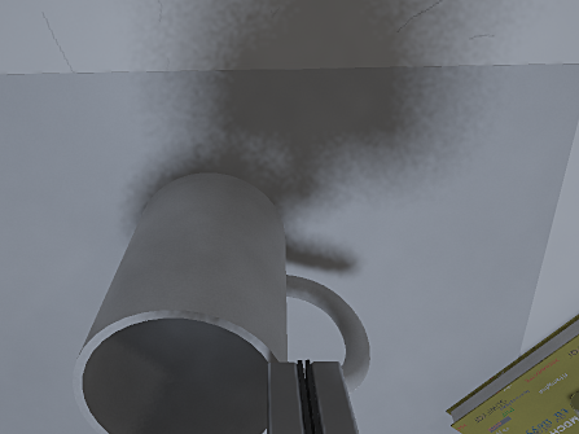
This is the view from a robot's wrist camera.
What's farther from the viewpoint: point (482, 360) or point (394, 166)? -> point (482, 360)
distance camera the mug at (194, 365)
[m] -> about 0.236 metres
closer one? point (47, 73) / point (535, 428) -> point (47, 73)
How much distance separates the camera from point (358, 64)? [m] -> about 0.229 metres
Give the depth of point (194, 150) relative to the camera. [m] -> about 0.246 metres
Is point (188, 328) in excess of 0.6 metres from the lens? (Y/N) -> N
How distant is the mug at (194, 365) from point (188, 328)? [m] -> about 0.024 metres
